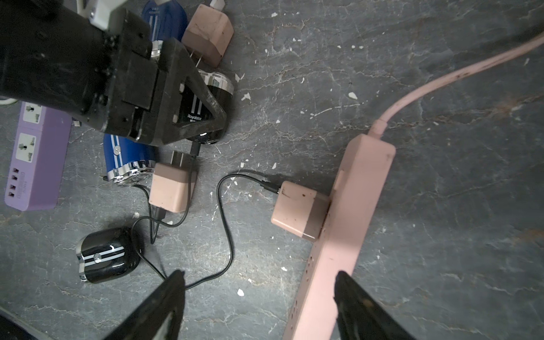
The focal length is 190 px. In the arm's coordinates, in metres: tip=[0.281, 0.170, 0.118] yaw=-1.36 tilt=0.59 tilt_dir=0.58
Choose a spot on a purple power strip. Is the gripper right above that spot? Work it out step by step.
Purple power strip: pixel (44, 146)
Where the gripper would land: (287, 231)
Offset right in the picture ≈ -0.319 m
Offset up in the picture ≈ 0.089 m
Picture right, in the arm's axes = (cos(yaw), sin(yaw)) = (cos(-1.36), sin(-1.36)) = (0.209, -0.978)
Picture up, in the arm's axes = (-sin(yaw), cos(yaw)) = (0.978, 0.209)
Move = offset right × picture right + offset up × picture up = -0.319 × (0.209, -0.978) + 0.089 × (0.978, 0.209) = (0.020, 0.331) m
Target = tip + move = (0.281, 0.170) + (0.020, 0.331) = (0.301, 0.501) m
Distance to move = √(0.020² + 0.331²) = 0.332 m
Lined up (within 0.02 m)? 0.332 ≥ 0.02, so no
